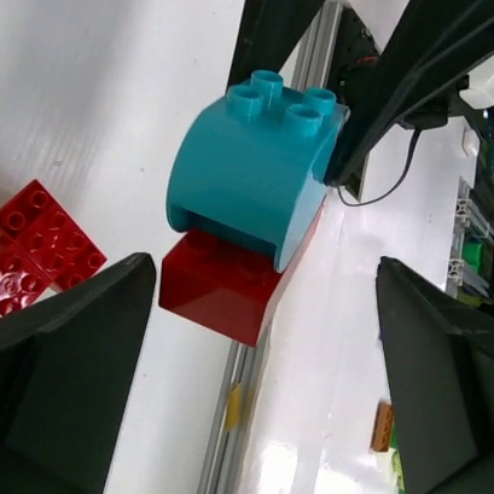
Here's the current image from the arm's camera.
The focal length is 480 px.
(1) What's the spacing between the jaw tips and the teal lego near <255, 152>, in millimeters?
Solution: 48 mm
